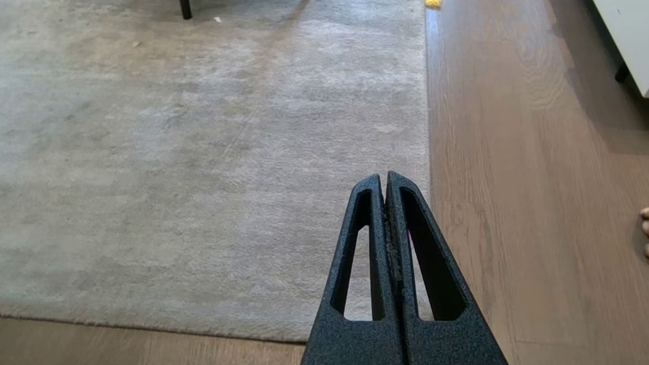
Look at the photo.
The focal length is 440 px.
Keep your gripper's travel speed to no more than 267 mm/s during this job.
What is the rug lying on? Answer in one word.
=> Floor
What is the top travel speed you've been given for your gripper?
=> 267 mm/s
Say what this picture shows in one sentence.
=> It shows a closed black two-fingered gripper above a light grey rug and a wooden floor.
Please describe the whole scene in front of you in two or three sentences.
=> A pale grey rug lies over a brown wood floor, with a dark, thin leg standing near its far edge. My black gripper, its two tapered fingers closed, reaches in from the bottom. Part of a white object is at the upper right, someone's toes show at the right edge, and a small yellow thing is at the top.
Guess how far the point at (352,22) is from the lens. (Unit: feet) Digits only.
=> 4.5
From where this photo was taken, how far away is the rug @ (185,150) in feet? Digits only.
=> 3.4
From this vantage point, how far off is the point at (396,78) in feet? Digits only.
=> 3.9
